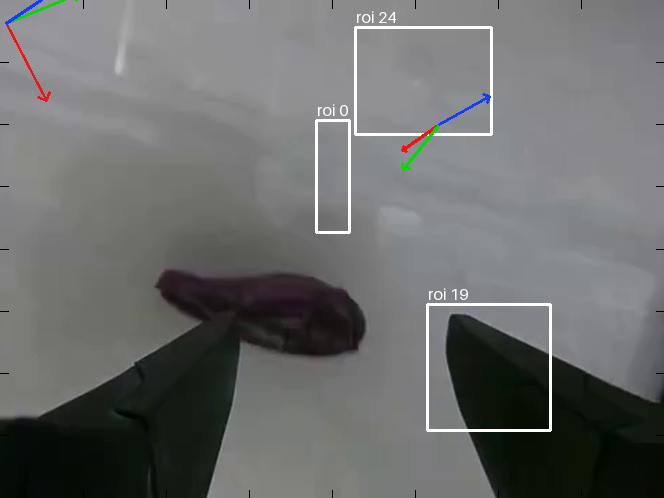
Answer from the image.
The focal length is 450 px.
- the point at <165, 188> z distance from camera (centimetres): 12.6
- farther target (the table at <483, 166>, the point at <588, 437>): table at <483, 166>
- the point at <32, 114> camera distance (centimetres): 11.4
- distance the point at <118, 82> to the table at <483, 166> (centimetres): 11.5
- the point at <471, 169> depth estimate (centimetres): 15.1
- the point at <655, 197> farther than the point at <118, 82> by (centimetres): 5.5
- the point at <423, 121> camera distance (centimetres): 14.4
